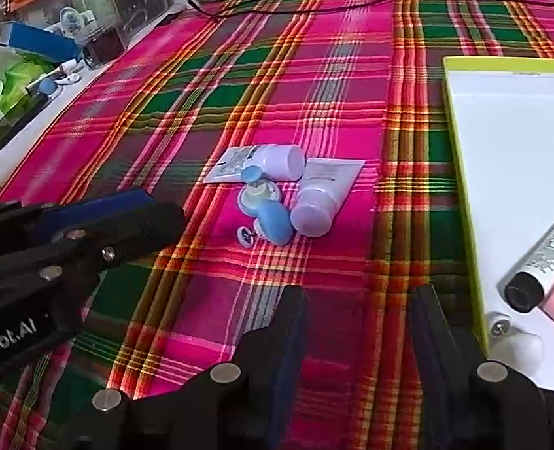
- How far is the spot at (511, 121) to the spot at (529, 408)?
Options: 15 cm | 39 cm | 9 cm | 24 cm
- 24 cm
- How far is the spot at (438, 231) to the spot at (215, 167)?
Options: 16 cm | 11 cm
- 16 cm
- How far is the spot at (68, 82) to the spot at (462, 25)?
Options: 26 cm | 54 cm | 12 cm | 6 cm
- 54 cm
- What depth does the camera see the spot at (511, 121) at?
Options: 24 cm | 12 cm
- 24 cm
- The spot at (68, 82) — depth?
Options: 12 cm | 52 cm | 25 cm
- 52 cm
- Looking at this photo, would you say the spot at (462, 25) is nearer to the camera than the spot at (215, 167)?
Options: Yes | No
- No
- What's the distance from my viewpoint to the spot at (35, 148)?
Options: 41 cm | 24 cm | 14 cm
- 41 cm
